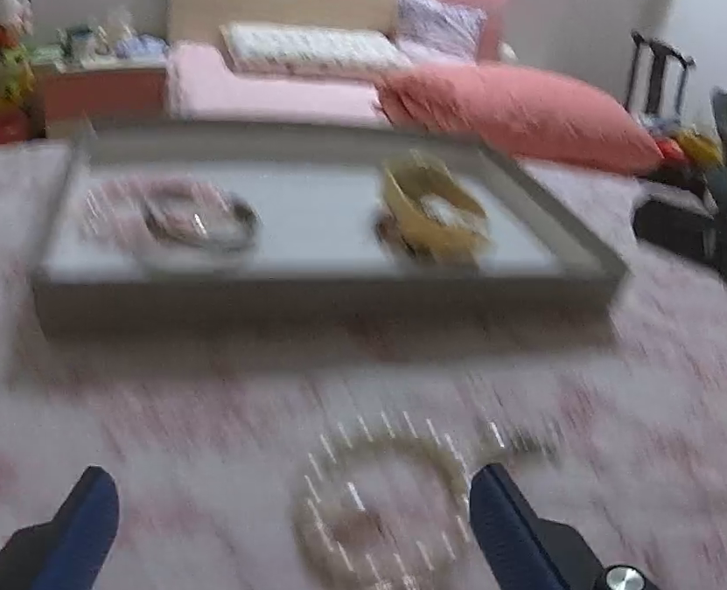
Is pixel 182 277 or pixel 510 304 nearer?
pixel 182 277

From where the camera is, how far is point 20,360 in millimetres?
194

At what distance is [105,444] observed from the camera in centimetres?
17.4

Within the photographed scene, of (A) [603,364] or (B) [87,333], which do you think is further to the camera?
(A) [603,364]

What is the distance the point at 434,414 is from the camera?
0.223m

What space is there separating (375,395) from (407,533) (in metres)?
0.066

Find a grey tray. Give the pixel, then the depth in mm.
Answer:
(324, 292), 236 mm

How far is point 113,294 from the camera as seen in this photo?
0.202 meters

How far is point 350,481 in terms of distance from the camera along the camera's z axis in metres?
0.187

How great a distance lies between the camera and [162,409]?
19.3 centimetres

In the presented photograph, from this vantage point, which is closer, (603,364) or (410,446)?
(410,446)

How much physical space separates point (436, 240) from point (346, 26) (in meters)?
2.056

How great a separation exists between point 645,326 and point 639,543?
0.575 feet

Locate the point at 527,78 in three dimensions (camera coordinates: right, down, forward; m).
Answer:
(0.460, -0.593, 1.341)

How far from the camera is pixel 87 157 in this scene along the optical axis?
336 millimetres

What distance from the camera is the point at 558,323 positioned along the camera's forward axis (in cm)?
30.1

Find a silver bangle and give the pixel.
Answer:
(196, 218)

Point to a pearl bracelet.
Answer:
[380,517]

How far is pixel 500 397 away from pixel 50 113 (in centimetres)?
193.2

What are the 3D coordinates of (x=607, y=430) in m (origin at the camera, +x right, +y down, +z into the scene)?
(0.120, 0.063, 0.237)
